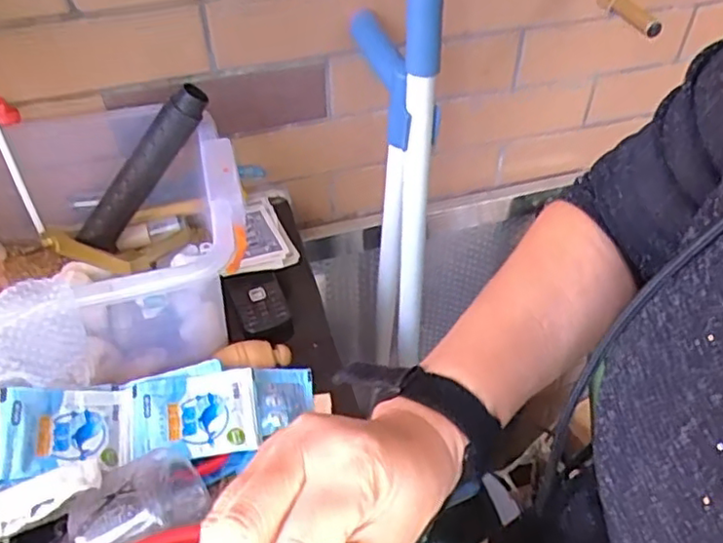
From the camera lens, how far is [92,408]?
46.0 centimetres

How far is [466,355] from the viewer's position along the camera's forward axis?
33.9 cm

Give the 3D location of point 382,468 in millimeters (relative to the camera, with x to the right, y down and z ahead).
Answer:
(8, 76, 249)

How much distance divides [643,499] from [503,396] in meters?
0.108

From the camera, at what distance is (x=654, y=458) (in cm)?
22.7

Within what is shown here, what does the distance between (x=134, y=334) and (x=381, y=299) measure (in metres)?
0.278

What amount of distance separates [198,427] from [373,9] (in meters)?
0.399

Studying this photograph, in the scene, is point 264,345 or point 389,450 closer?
point 389,450

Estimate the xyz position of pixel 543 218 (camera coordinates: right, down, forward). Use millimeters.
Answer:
(114, -33, 404)

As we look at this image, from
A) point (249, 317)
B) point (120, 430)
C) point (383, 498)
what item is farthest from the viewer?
point (249, 317)

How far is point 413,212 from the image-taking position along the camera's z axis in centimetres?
57.3

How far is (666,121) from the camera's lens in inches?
12.95

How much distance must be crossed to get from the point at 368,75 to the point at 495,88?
0.468 feet

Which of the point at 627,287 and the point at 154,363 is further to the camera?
the point at 154,363

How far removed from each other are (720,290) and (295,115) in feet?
1.574

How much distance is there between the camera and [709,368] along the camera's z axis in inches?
8.51

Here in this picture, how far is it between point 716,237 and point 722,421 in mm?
72

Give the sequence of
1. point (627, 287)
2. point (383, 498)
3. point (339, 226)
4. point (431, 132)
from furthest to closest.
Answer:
point (339, 226), point (431, 132), point (627, 287), point (383, 498)

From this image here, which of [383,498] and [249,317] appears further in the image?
[249,317]

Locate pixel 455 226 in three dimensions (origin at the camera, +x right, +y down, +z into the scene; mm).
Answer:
(109, -52, 751)

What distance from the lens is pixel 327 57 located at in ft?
1.980

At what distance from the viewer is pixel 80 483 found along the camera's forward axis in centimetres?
31.9

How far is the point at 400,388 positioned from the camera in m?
0.330
